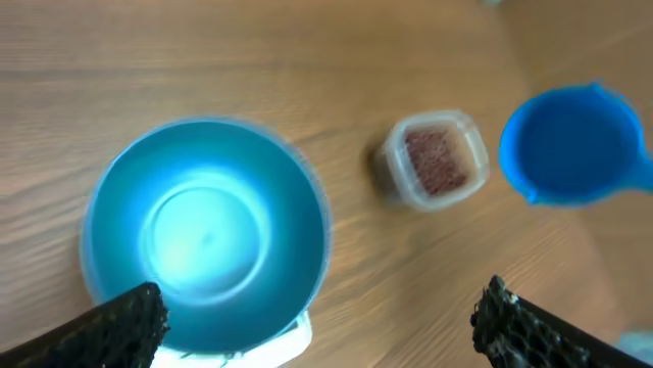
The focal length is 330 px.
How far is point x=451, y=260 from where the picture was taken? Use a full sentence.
Along the camera's viewing axis, point x=451, y=260 is 0.49 metres out.

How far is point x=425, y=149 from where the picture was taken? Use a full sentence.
Along the camera's viewing axis, point x=425, y=149 is 0.45 metres out.

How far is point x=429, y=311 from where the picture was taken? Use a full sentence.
Along the camera's viewing axis, point x=429, y=311 is 0.44 metres out.

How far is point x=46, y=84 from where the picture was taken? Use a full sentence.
Along the camera's viewing axis, point x=46, y=84 is 0.28 metres out.

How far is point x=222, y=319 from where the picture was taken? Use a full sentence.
Along the camera's viewing axis, point x=222, y=319 is 0.26 metres out.

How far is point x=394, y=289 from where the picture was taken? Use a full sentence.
Along the camera's viewing axis, point x=394, y=289 is 0.42 metres out.

